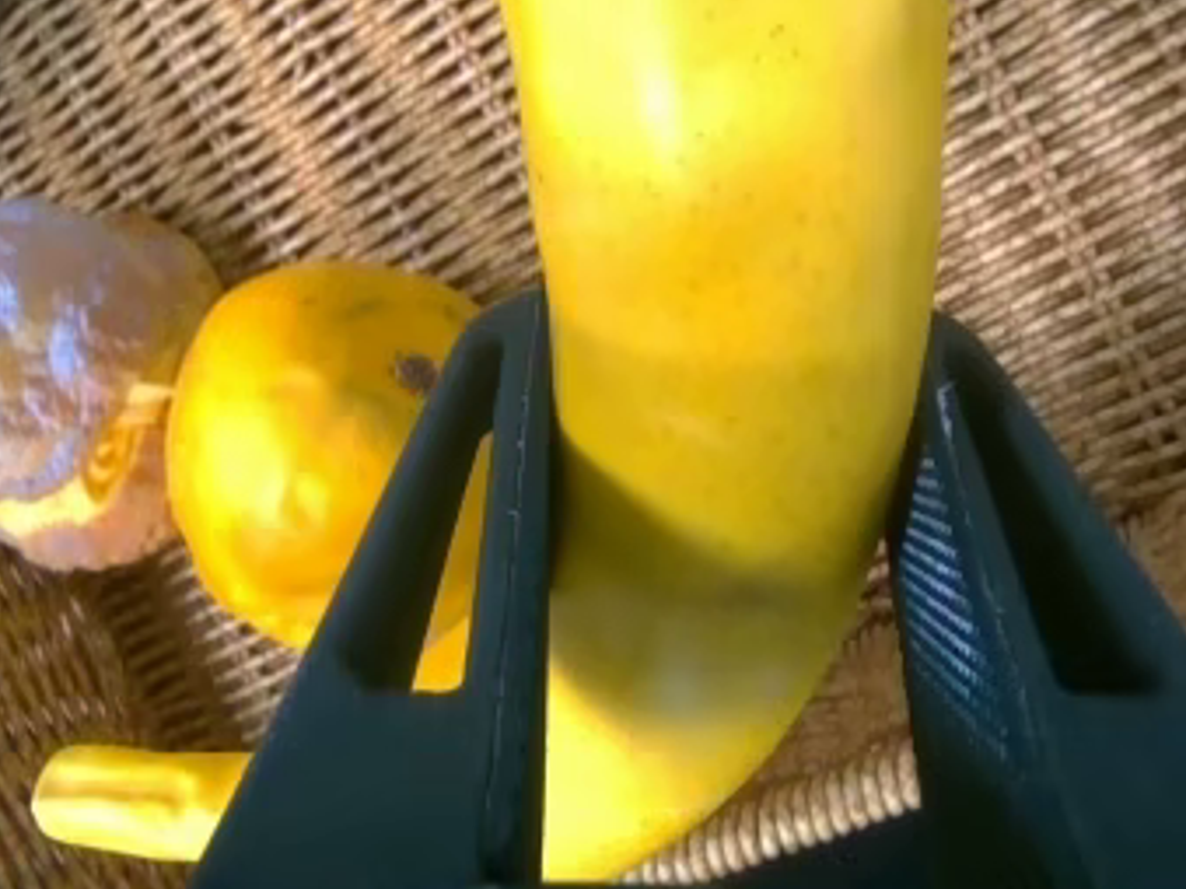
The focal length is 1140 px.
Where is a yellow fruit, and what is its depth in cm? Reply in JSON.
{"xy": [320, 351], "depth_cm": 18.8}
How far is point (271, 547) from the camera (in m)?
0.19
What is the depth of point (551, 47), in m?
0.09
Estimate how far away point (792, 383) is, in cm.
9.6
